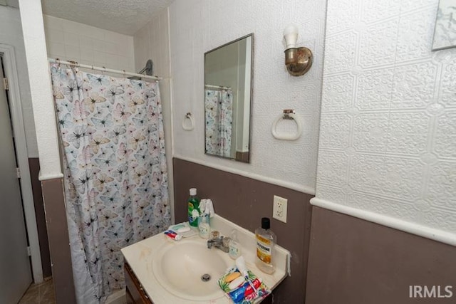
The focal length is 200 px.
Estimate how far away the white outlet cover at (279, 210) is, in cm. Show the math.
Edges: (280, 196), (279, 220)
Real size ≈ 10.8 cm
Size in the image = √((280 - 279)² + (220 - 196)²) = 24 px
Distance = focal length · real size / size in the image = 200 · 10.8 / 24 = 90.0 cm
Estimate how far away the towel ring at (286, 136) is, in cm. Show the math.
Edges: (286, 109), (286, 140)
Real size ≈ 13.1 cm
Size in the image = 140 - 109 = 31 px
Distance = focal length · real size / size in the image = 200 · 13.1 / 31 = 84.5 cm
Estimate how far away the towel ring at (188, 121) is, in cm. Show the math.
Edges: (188, 112), (188, 131)
Real size ≈ 13.3 cm
Size in the image = 131 - 112 = 19 px
Distance = focal length · real size / size in the image = 200 · 13.3 / 19 = 140.0 cm
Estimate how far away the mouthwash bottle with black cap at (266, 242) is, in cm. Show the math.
Edges: (265, 217), (266, 273)
Real size ≈ 25.6 cm
Size in the image = √((266 - 265)² + (273 - 217)²) = 56 px
Distance = focal length · real size / size in the image = 200 · 25.6 / 56 = 91.4 cm
